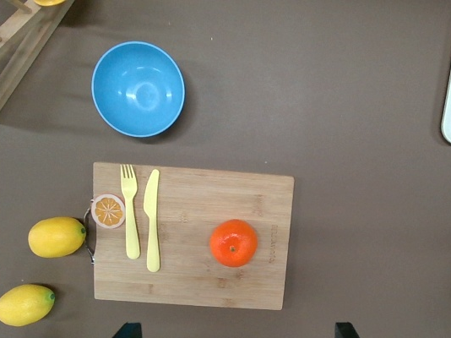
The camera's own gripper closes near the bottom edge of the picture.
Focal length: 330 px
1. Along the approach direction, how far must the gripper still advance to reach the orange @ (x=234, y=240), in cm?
33.5 cm
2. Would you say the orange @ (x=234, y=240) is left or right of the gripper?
left
